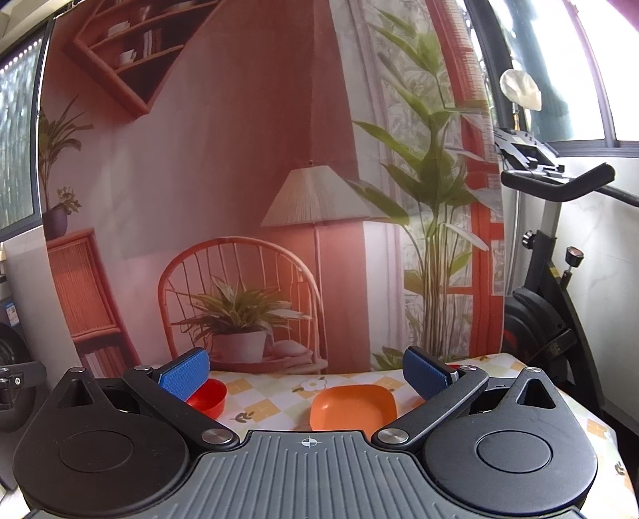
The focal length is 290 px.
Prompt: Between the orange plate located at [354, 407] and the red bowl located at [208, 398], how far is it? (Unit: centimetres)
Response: 29.9

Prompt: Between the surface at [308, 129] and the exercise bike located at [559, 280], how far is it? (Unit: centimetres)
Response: 74.6

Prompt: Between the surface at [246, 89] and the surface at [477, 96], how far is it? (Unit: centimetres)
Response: 58.0

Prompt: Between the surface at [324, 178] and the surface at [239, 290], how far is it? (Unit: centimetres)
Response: 32.7

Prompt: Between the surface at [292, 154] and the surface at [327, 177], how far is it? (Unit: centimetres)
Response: 9.4

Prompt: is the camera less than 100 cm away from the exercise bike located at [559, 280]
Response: yes

